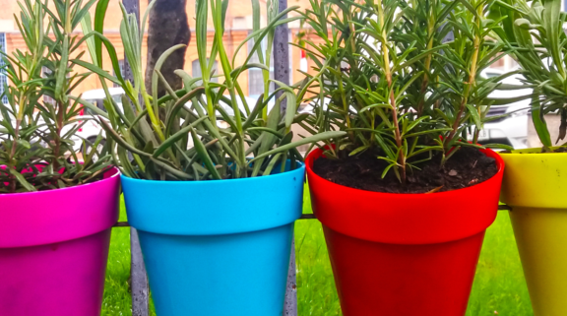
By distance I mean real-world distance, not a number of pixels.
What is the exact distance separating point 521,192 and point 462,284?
10 cm

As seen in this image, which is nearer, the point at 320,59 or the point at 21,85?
the point at 21,85

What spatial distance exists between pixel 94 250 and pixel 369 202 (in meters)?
0.25

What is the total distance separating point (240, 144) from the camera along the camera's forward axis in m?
0.54

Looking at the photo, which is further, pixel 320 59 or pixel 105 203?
pixel 320 59

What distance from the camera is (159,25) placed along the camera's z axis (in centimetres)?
117

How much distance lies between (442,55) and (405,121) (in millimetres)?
74

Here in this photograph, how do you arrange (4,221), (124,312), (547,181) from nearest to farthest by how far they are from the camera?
(4,221)
(547,181)
(124,312)

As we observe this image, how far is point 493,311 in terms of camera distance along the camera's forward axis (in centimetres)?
182

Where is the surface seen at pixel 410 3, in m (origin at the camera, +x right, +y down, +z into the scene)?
(0.14, -0.17, 0.65)

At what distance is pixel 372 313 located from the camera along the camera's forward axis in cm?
55

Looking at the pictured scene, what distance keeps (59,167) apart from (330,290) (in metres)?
1.50

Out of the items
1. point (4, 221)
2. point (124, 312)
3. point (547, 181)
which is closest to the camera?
point (4, 221)

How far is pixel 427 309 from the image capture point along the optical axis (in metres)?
0.54

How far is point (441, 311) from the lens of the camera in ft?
1.81

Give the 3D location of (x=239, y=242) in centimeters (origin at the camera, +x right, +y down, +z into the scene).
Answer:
(-4, 7, 51)

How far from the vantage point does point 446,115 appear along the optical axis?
1.89ft

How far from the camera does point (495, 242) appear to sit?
7.83 ft

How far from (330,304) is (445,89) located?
4.65 feet

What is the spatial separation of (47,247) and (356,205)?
268 mm

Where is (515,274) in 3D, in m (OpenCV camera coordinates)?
(0.78, 0.39, 2.11)

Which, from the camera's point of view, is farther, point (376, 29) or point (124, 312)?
point (124, 312)

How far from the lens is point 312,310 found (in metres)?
1.83
